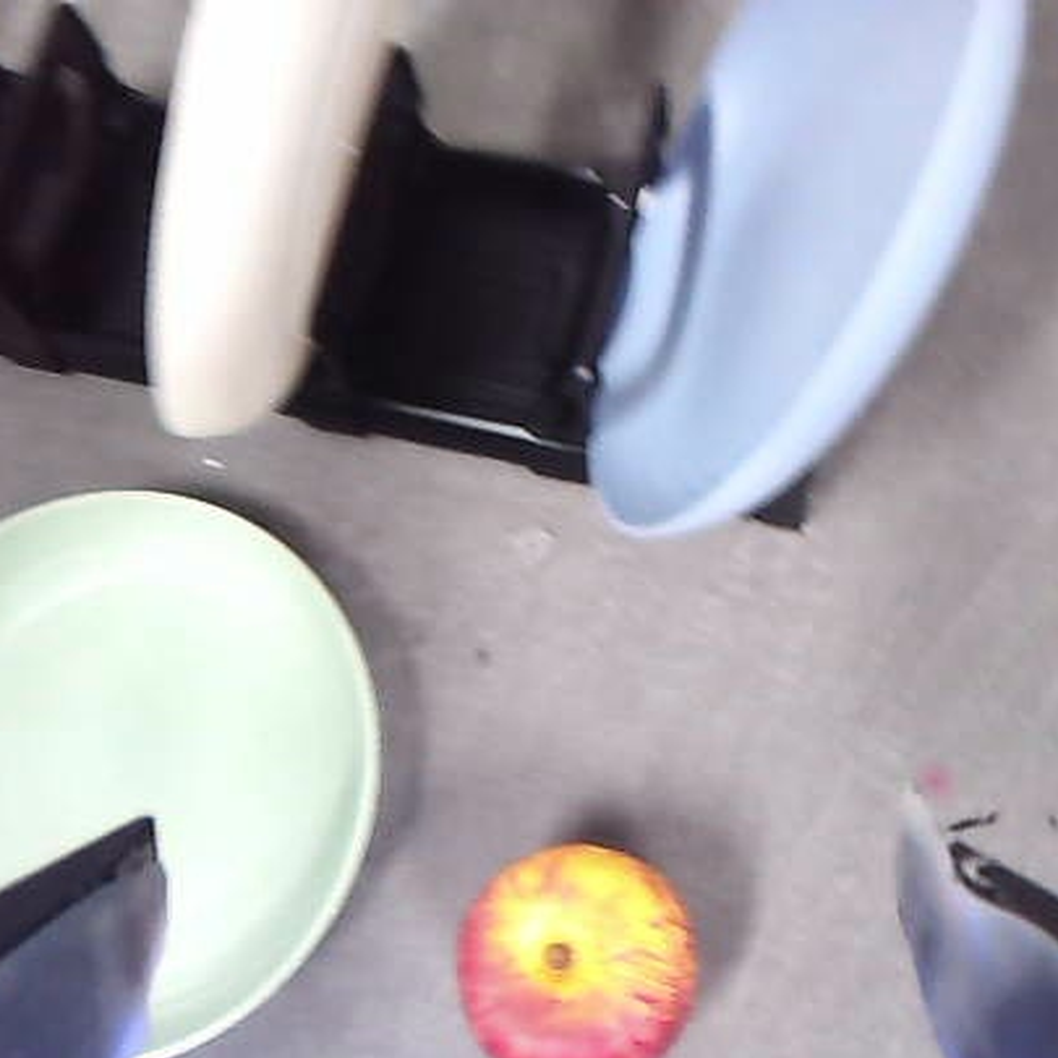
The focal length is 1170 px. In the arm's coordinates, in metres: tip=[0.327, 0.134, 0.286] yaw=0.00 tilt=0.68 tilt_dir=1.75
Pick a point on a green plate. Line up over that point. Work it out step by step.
Green plate: at (100, 732)
Where the gripper would land: (637, 927)
Offset right in the image ~ -0.199 m
Offset up in the image ~ 0.071 m
Image right, in the arm's axes = (cos(yaw), sin(yaw)) = (cos(0.00), sin(0.00)) = (1.000, 0.000)
Image up, in the arm's axes = (-sin(yaw), cos(yaw)) = (0.000, 1.000)
Move = offset right * image right + offset up * image up = -0.199 * (1.000, 0.000) + 0.071 * (0.000, 1.000) = (-0.199, 0.071) m
Goal = tip + move = (0.327, 0.134) + (-0.199, 0.071) = (0.128, 0.205) m
Distance to move = sqrt((-0.199)**2 + 0.071**2) = 0.211 m
Lined up before the move (within 0.02 m)? 0.211 >= 0.02, so no
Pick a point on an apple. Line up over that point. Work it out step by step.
Apple: at (578, 962)
Where the gripper would land: (637, 927)
Offset right in the image ~ -0.017 m
Offset up in the image ~ -0.010 m
Image right, in the arm's axes = (cos(yaw), sin(yaw)) = (cos(0.00), sin(0.00)) = (1.000, 0.000)
Image up, in the arm's axes = (-sin(yaw), cos(yaw)) = (0.000, 1.000)
Move = offset right * image right + offset up * image up = -0.017 * (1.000, 0.000) + (-0.010) * (0.000, 1.000) = (-0.017, -0.010) m
Goal = tip + move = (0.327, 0.134) + (-0.017, -0.010) = (0.310, 0.124) m
Distance to move = sqrt((-0.017)**2 + (-0.010)**2) = 0.01972 m
Lined up before the move (within 0.02 m)? 0.01972 < 0.02, so yes
